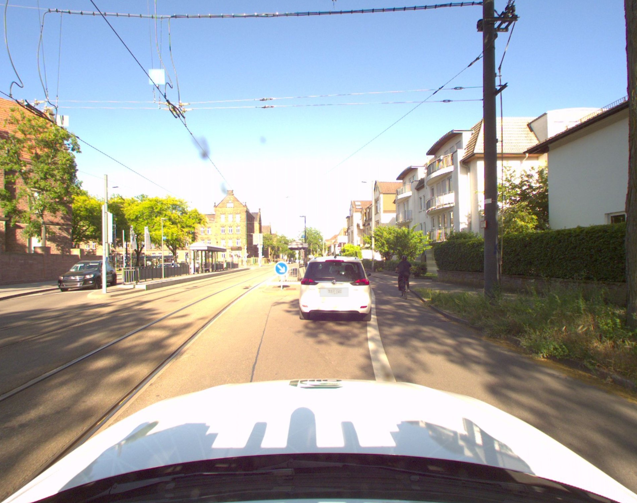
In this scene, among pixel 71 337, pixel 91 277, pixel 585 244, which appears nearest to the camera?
pixel 71 337

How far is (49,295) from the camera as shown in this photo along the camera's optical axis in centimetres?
1540

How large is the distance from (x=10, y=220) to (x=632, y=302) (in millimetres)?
46172

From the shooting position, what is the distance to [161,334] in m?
6.70

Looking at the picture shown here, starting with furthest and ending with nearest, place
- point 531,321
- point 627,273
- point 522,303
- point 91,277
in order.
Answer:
point 91,277
point 522,303
point 531,321
point 627,273

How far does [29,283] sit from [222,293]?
56.7ft

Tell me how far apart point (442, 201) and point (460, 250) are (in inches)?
454

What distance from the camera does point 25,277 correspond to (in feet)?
73.5

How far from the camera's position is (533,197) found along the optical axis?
18.8 metres

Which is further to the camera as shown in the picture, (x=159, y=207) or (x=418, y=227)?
(x=159, y=207)

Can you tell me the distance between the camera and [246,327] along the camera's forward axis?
724 cm

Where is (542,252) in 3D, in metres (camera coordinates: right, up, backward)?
(7.40, -0.06, -10.85)

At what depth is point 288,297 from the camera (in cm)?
1301

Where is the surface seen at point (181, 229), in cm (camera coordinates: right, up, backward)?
(-2293, 369, -5377)

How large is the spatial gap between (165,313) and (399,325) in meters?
6.80

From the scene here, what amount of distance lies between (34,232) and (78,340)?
3391 cm

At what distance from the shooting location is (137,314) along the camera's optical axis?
951cm

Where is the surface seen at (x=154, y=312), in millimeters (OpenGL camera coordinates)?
(-5034, -1841, -9778)

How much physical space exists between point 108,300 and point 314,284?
403 inches

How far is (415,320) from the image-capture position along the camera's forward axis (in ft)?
26.7

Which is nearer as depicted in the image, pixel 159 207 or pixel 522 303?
pixel 522 303

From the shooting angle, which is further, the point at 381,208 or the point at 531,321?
the point at 381,208

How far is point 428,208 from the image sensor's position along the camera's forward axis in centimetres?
2901
